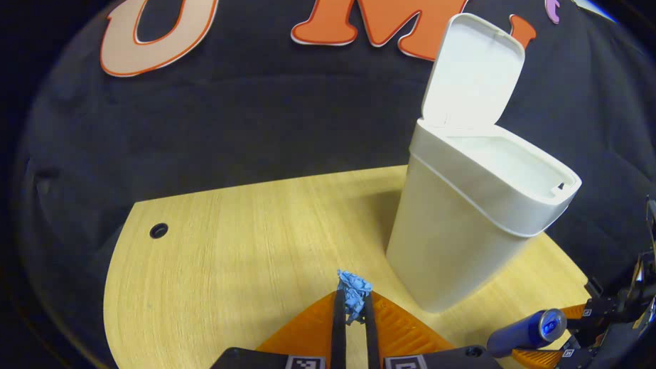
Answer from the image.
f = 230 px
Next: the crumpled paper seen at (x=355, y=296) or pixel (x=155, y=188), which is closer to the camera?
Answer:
The crumpled paper seen at (x=355, y=296) is nearer.
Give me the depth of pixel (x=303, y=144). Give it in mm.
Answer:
Estimated at 491 mm.
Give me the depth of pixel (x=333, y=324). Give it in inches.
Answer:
It's about 3.6 in away.
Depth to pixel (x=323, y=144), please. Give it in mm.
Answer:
It's roughly 507 mm from the lens.
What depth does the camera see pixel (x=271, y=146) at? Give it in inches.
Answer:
Estimated at 18.4 in.
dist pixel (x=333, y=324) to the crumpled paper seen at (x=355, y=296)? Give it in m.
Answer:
roughly 0.038 m
